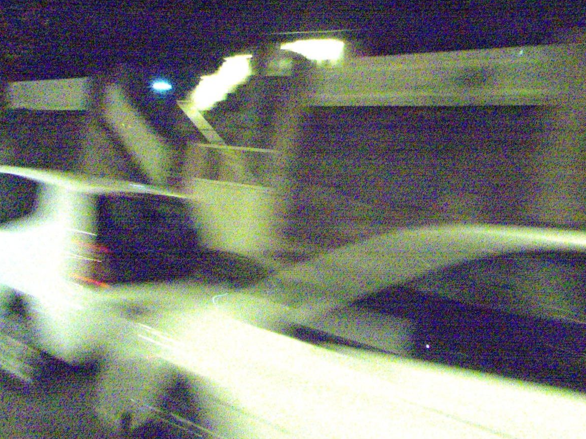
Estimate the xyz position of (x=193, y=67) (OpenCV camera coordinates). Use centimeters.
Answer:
(-268, -398, 1383)

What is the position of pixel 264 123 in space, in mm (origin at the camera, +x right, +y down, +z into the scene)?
(-552, -1855, 10014)

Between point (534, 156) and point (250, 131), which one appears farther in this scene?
point (250, 131)

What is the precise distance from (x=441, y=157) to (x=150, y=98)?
9.34 meters

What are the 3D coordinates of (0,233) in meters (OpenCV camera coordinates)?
(-2.11, 0.10, 3.89)

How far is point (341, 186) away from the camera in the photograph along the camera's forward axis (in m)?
6.49

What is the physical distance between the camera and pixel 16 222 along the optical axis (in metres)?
4.01

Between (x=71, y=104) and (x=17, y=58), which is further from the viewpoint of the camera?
(x=17, y=58)

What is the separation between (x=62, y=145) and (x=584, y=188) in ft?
31.7

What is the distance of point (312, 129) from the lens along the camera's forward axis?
685 cm

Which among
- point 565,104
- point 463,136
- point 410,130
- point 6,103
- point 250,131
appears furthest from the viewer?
point 6,103

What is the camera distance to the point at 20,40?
1447 centimetres

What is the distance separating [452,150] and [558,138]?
1.13 m

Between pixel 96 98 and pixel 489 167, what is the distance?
25.3 feet

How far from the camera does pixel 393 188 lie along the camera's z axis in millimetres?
5989

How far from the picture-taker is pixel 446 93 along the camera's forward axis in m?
5.80

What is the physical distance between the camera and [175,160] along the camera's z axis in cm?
847

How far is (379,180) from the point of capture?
6145mm

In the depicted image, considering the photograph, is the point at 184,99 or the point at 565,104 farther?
the point at 184,99

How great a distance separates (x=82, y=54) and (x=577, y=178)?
1254 cm

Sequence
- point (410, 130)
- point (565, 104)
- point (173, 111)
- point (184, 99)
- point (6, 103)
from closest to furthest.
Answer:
point (565, 104)
point (410, 130)
point (184, 99)
point (6, 103)
point (173, 111)

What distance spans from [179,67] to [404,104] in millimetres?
10819

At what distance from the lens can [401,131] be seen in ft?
19.8
